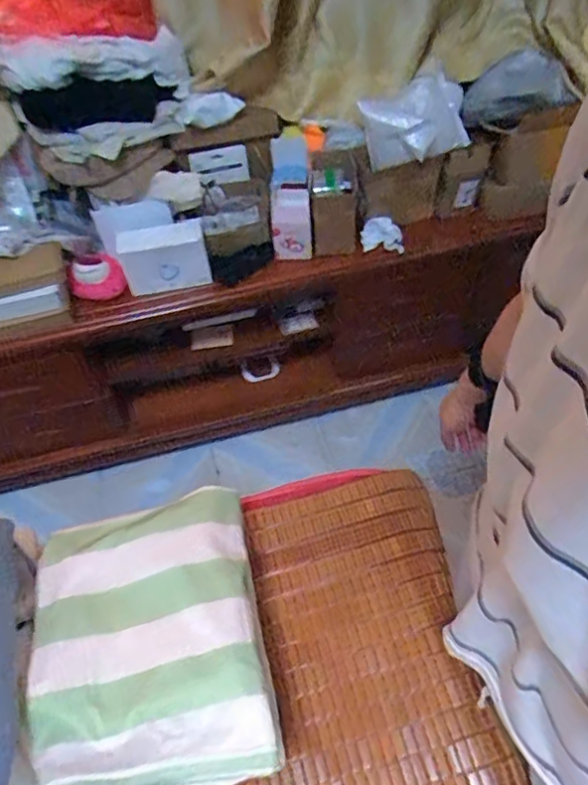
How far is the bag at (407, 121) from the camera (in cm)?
104.5
